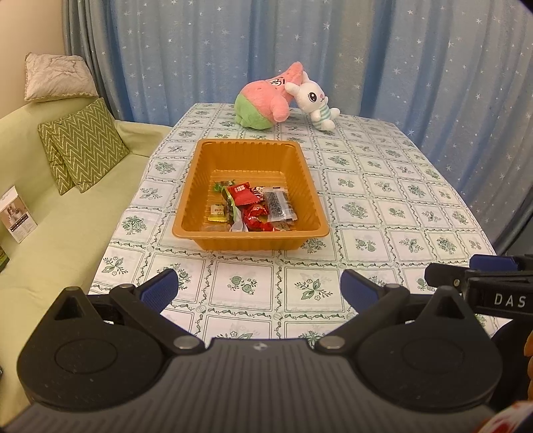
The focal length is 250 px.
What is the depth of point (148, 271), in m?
0.339
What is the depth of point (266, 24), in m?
0.813
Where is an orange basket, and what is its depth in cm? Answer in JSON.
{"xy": [262, 163], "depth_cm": 53.1}
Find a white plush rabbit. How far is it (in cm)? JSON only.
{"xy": [309, 98], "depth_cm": 64.3}
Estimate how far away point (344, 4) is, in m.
0.613
